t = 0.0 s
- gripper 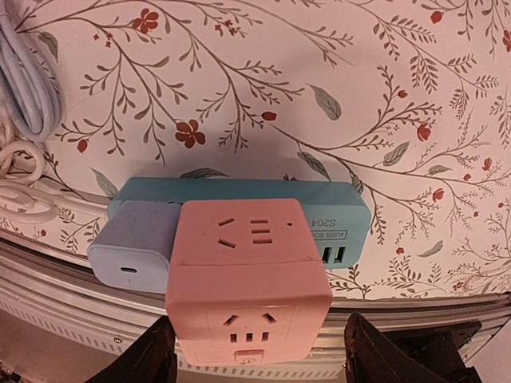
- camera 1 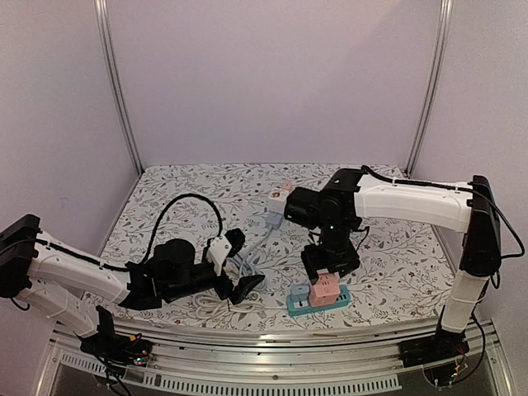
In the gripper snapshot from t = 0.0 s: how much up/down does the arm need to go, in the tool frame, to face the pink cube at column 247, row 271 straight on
You need 0.8 inches up.
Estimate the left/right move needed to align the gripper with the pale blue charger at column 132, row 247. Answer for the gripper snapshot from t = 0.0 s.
Around 2.1 inches to the left.
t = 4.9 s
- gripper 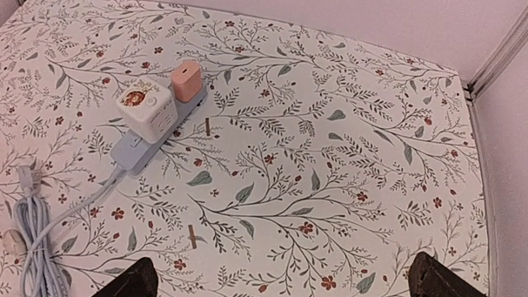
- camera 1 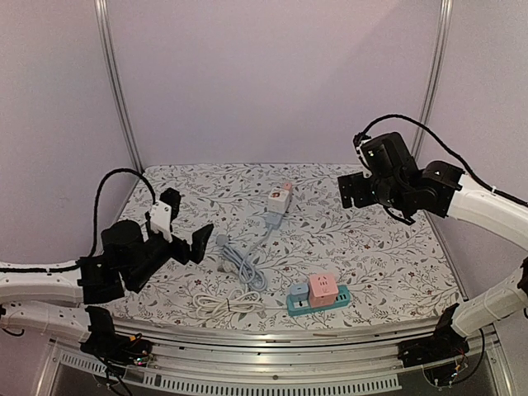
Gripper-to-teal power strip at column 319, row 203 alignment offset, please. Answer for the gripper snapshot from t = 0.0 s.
1.3 inches to the right and 0.7 inches up should do it.
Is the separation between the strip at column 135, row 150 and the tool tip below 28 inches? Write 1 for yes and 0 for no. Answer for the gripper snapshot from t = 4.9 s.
1
